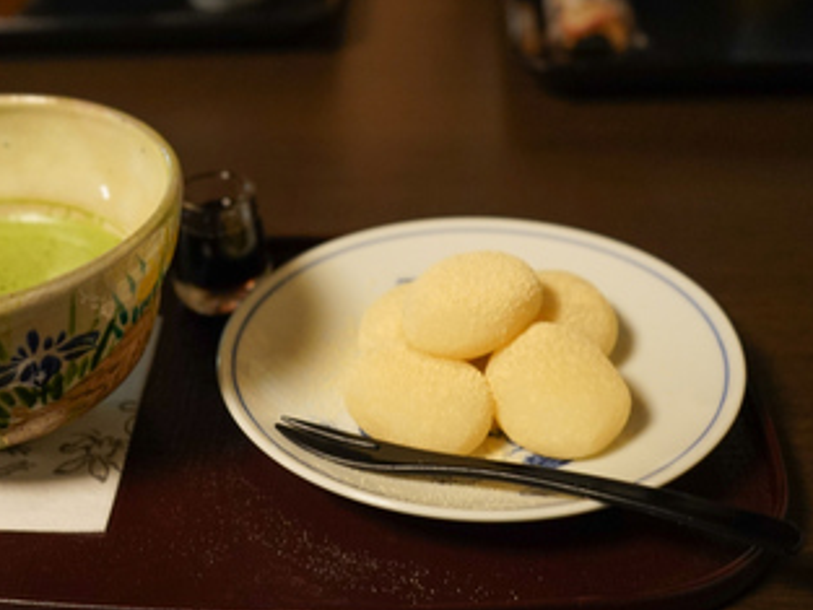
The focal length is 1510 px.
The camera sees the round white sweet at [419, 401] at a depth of 40.0 centimeters.
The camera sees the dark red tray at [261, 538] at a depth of 38.9 centimeters.
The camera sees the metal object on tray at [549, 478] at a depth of 37.4 centimeters.
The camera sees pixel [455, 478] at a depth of 38.9 centimeters.
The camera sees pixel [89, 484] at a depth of 41.1 centimeters.
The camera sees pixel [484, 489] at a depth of 38.6 centimeters.
